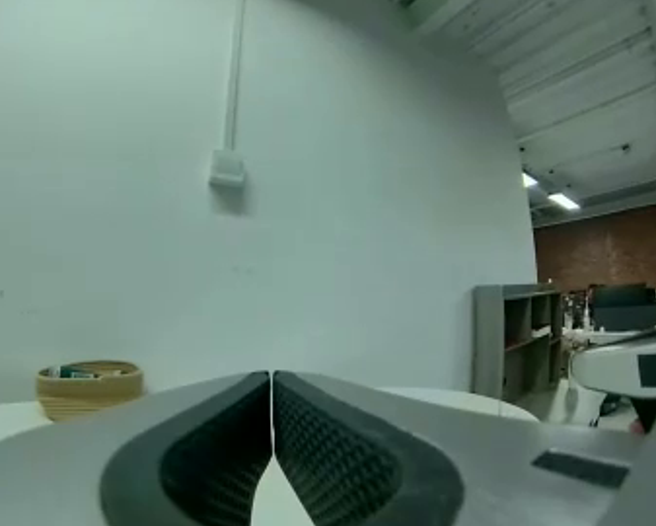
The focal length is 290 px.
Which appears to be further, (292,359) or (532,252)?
(532,252)

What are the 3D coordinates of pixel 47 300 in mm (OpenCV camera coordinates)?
(-608, 102, 474)

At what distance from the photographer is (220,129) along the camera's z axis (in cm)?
72.3

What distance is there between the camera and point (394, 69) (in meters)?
1.172

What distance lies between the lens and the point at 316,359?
2.773 feet

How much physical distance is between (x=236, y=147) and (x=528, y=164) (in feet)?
13.612

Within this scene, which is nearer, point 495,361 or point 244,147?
point 244,147

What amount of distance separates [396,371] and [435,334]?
0.782 ft

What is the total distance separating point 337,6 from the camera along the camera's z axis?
3.390 ft

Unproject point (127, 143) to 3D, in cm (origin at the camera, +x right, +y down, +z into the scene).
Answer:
(-49.0, -29.5, 58.4)

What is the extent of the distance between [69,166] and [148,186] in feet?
0.674

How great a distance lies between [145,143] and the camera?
0.608 metres

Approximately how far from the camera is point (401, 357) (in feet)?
3.404

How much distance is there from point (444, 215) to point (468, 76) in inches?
41.94

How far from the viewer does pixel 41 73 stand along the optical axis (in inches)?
17.43

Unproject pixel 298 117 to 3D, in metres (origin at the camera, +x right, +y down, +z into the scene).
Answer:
(-0.082, -0.462, 0.868)

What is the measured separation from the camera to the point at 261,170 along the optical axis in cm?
78.5

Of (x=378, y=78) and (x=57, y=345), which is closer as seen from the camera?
(x=57, y=345)

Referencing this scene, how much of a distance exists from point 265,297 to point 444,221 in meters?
0.844

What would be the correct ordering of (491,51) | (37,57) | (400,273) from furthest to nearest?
(491,51) → (400,273) → (37,57)

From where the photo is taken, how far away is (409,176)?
1.131m

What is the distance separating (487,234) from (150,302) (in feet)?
4.866

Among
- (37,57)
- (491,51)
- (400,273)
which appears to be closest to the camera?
(37,57)
